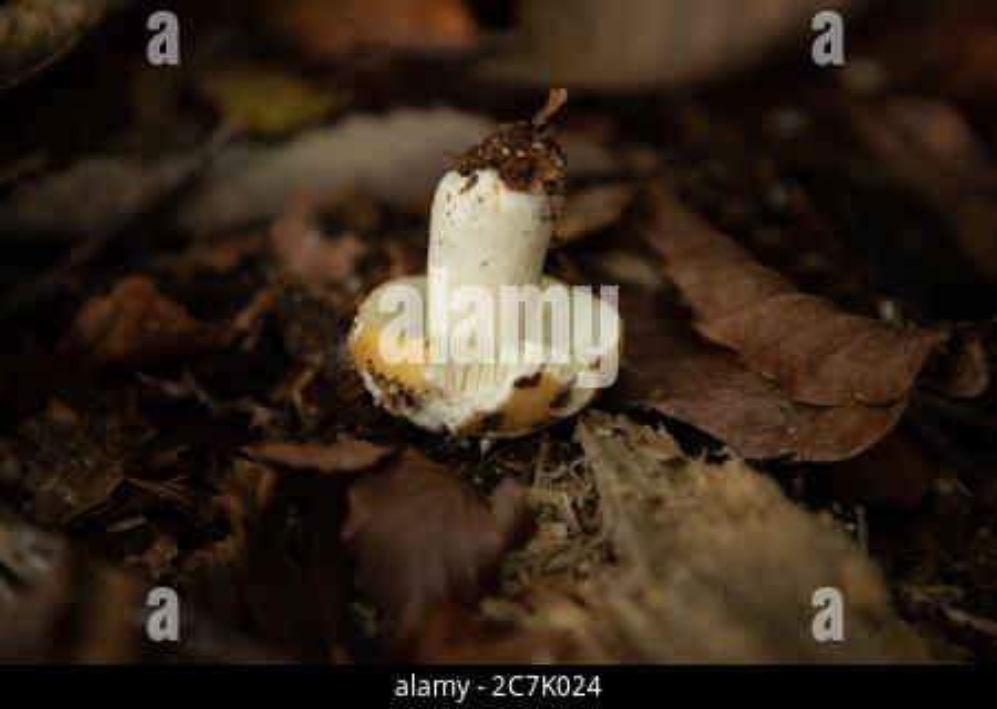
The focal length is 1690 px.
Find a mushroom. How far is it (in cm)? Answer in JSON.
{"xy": [488, 302], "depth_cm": 32.5}
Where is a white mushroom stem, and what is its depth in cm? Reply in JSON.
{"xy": [484, 249], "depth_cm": 31.8}
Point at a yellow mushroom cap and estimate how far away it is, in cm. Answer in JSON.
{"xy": [481, 382], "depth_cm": 31.7}
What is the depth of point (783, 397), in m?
0.327
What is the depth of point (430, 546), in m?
0.297
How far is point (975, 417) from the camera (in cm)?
35.2
